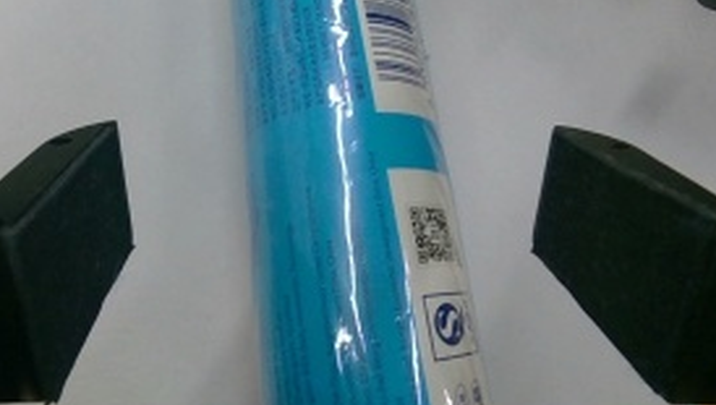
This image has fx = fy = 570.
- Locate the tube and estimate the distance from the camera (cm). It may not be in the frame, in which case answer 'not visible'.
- 348,184, 14.0 centimeters
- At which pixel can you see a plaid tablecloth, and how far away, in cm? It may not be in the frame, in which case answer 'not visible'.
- not visible
